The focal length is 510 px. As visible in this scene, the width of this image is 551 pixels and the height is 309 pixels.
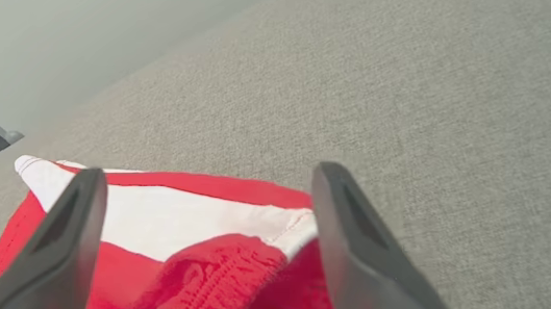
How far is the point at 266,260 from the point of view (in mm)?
168

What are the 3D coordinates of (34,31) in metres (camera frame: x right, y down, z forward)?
(-0.375, -0.189, 0.748)

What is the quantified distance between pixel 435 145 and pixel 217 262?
118 mm

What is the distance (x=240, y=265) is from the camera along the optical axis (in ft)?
0.548

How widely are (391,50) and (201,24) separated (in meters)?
0.495

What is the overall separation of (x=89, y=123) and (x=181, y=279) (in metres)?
0.322

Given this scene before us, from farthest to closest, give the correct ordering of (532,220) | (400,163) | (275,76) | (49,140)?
(49,140) > (275,76) > (400,163) > (532,220)

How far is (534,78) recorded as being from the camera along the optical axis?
234mm

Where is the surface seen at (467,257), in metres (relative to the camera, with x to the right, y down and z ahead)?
(0.068, 0.036, 0.203)

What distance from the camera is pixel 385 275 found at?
8.6 cm

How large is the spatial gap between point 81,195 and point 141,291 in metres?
0.112

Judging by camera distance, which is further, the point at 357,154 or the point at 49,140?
the point at 49,140

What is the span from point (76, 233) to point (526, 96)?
204 millimetres

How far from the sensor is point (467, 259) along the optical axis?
7.97 inches

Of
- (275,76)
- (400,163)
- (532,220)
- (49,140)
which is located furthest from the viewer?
(49,140)

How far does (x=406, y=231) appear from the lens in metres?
0.220

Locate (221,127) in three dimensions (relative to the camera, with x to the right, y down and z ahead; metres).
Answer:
(-0.035, -0.017, 0.327)

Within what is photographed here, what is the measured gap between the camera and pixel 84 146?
0.426 meters

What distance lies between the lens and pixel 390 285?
0.084 metres

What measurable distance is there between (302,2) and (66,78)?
56.9 centimetres

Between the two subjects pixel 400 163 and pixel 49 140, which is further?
pixel 49 140

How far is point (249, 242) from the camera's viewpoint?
175mm

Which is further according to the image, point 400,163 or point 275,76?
point 275,76
